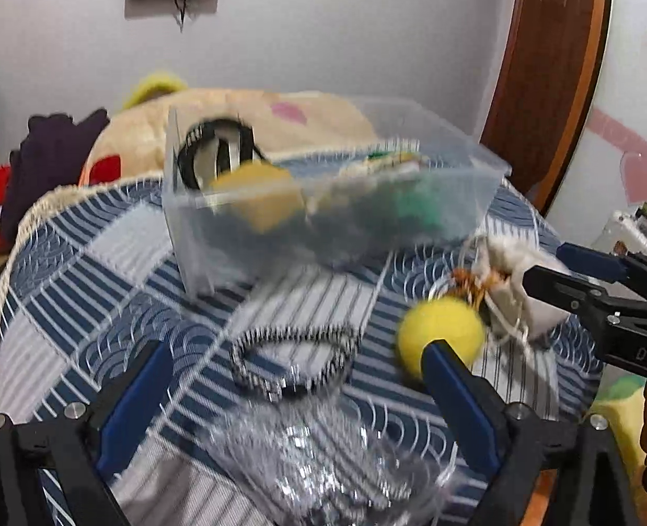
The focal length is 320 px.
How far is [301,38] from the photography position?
1273 mm

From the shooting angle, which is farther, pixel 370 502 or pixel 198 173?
pixel 198 173

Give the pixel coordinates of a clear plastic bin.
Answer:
(328, 214)

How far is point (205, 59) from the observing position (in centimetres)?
117.0

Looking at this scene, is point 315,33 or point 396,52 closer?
point 315,33

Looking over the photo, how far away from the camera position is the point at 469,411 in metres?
0.078

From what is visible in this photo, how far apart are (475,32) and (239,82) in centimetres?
158.6

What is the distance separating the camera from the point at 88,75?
949 mm

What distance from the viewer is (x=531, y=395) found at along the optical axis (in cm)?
16.1

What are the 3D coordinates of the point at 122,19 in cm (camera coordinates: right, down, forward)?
(-83.0, -103.6, 85.9)

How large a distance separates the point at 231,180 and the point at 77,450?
18.5 centimetres

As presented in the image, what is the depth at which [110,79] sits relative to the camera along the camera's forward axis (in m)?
1.017

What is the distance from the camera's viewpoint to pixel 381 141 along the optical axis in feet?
1.215

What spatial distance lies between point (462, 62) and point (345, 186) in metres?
2.169

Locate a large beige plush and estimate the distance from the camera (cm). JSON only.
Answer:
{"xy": [250, 105], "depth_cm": 26.8}

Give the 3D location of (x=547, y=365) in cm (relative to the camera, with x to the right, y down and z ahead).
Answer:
(15.7, 7.1, 17.5)

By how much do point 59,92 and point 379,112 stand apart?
4.897 feet

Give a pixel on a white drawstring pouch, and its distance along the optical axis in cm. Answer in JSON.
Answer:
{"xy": [516, 276], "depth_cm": 17.8}

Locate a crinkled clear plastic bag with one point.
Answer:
(328, 466)

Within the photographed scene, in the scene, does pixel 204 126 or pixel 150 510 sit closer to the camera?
pixel 150 510

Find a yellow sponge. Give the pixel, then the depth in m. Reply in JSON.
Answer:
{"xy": [263, 196], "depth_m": 0.158}

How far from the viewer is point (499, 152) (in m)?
1.957

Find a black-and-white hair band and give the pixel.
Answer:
(292,362)
